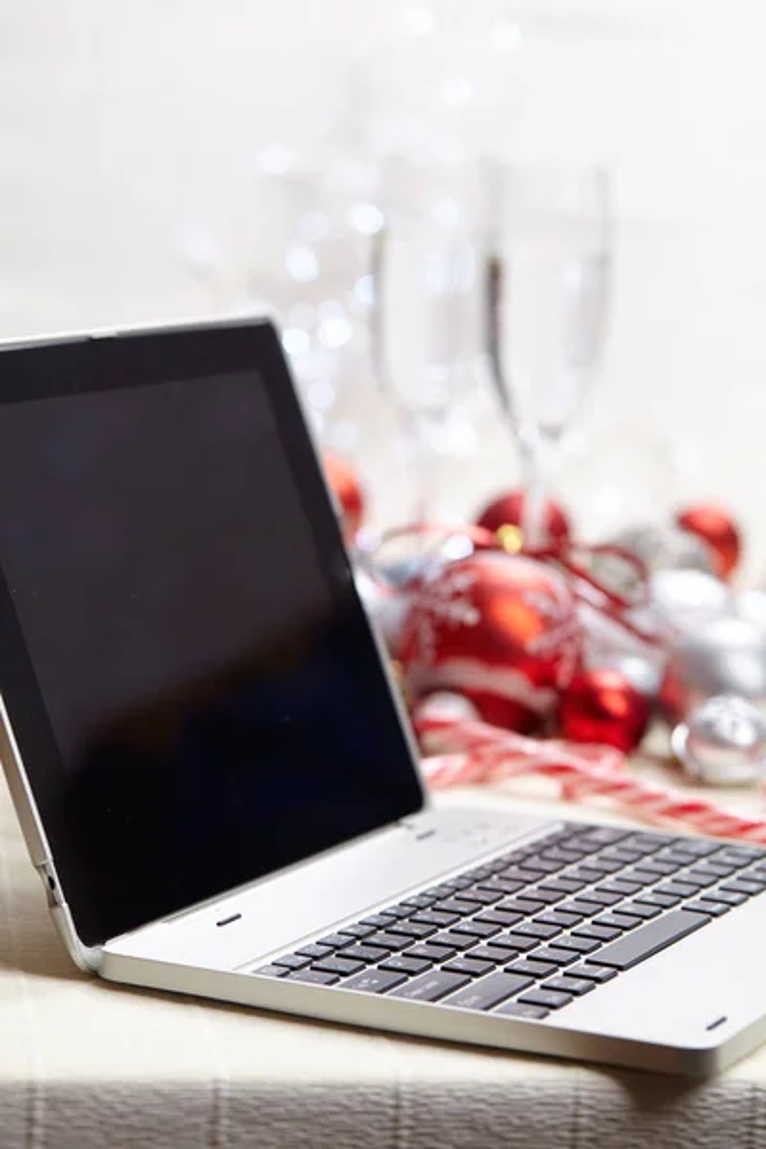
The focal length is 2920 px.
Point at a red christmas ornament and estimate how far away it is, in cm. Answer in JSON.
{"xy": [493, 636], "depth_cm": 136.5}
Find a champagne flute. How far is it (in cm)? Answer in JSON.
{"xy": [546, 307], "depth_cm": 150.1}
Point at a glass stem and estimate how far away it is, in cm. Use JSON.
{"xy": [535, 495], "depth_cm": 152.8}
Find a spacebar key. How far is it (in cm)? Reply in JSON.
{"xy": [648, 939], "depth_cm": 104.4}
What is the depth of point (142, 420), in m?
1.15
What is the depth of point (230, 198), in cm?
195.2
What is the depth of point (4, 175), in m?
1.88
